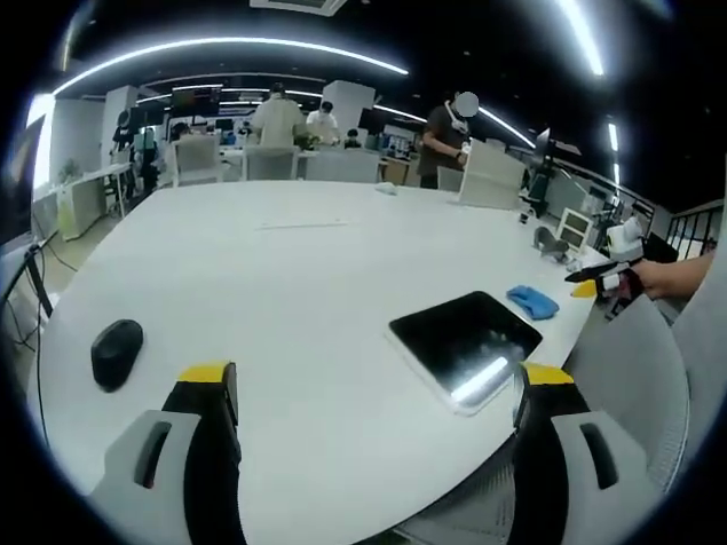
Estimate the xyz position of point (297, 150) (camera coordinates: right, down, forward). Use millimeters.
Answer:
(-534, -961, 1704)

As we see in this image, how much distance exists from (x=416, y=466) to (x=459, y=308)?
27.6 centimetres

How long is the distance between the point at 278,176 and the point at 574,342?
201.1 cm

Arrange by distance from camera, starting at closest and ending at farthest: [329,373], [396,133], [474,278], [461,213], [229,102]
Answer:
1. [329,373]
2. [474,278]
3. [461,213]
4. [229,102]
5. [396,133]

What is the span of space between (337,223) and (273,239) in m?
0.212

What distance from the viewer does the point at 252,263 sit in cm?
42.6

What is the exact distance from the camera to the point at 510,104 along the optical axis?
3.458 metres

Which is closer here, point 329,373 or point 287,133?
point 329,373

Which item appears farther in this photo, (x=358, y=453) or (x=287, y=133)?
(x=287, y=133)

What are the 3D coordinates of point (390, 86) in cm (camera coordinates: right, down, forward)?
(55.7, -405.7, 414.2)

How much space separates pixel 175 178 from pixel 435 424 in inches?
89.50

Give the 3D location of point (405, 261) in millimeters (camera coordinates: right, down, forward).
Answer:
(93, -24, 530)

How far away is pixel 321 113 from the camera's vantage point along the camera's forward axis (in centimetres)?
350.4

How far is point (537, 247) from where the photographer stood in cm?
81.0

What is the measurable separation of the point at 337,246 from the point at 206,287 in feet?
0.975

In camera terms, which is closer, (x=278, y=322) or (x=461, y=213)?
(x=278, y=322)

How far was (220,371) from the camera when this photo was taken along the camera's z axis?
0.285 ft

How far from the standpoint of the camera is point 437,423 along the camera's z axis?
8.16 inches

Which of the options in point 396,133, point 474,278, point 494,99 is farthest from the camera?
point 396,133

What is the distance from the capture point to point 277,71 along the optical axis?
375.2 cm

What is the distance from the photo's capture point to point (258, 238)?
0.524m

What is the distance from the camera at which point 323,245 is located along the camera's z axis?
53.7 centimetres

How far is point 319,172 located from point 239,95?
14.955 feet
